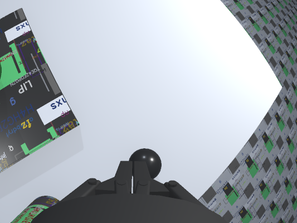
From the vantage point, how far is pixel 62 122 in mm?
222

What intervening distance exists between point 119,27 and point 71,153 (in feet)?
0.676

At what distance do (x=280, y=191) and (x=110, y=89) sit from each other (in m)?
1.738

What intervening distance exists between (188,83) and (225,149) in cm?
12.8

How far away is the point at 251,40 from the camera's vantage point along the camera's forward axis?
1.273ft

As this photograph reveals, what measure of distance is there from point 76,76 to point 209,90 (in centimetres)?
21.6

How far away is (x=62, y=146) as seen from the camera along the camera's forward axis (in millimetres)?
234

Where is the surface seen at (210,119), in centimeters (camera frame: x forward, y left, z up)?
(30.9, -10.2, -1.3)

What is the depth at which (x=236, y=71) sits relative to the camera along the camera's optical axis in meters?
0.350

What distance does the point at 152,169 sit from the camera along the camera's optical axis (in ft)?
0.729

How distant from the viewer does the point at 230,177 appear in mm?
1165

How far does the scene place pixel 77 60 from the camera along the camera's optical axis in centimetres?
26.1

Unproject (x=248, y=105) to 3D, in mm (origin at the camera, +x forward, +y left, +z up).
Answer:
(344, -196, 11)

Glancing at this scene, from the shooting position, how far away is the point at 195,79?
0.315 m

